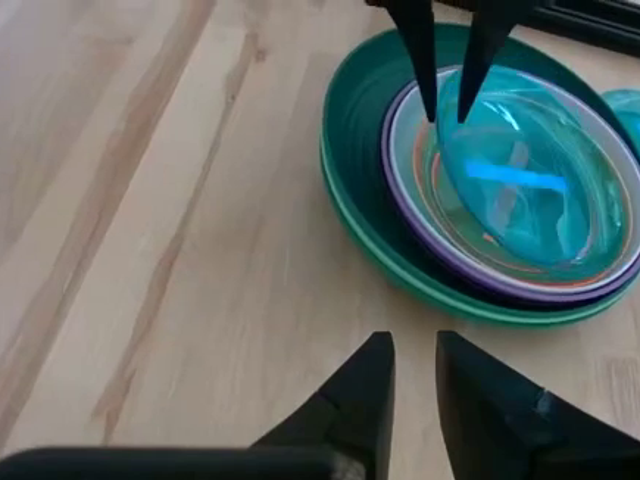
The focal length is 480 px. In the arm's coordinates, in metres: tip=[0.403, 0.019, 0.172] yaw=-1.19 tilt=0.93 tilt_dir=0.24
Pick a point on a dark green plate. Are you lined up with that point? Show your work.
Dark green plate: pixel (374, 72)
Going straight down, the gripper lands at: (324, 473)
Offset right in the picture ~ 0.016 m
Offset up in the picture ~ 0.258 m
Picture right, in the arm's axes = (cos(yaw), sin(yaw)) = (cos(-1.19), sin(-1.19)) = (0.372, -0.928)
Picture up, in the arm's axes = (-sin(yaw), cos(yaw)) = (0.928, 0.372)
Move = offset right * picture right + offset up * picture up = 0.016 * (0.372, -0.928) + 0.258 * (0.928, 0.372) = (0.245, 0.081) m
New position = tip + move = (0.403, 0.019) + (0.245, 0.081) = (0.648, 0.100) m
Distance to move = sqrt(0.245**2 + 0.081**2) = 0.258 m
Lined up (within 0.02 m)? 0.258 >= 0.02, so no
